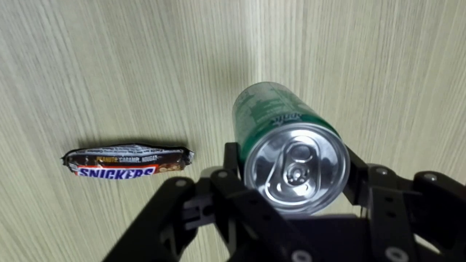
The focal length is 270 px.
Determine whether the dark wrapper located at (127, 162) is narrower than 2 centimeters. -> Nope
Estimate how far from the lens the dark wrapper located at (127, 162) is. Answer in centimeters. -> 28 centimeters
